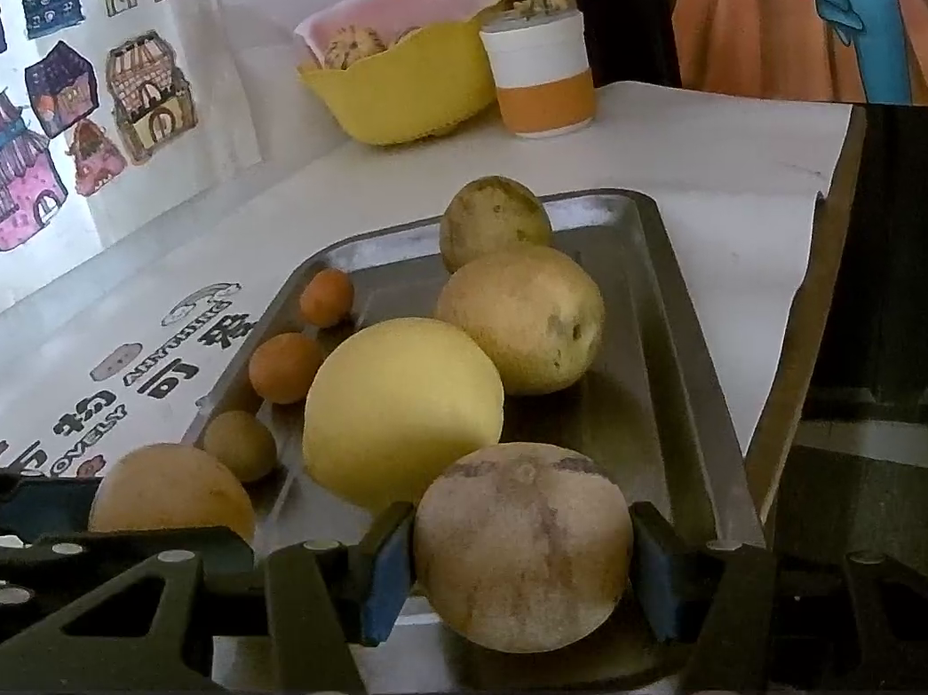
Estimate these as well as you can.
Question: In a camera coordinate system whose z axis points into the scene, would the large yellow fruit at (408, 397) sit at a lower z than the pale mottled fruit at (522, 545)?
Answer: no

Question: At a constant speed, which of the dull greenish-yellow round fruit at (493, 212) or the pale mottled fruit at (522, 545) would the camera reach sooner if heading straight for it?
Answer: the pale mottled fruit

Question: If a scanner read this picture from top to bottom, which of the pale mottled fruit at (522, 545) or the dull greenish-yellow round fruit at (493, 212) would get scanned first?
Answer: the dull greenish-yellow round fruit

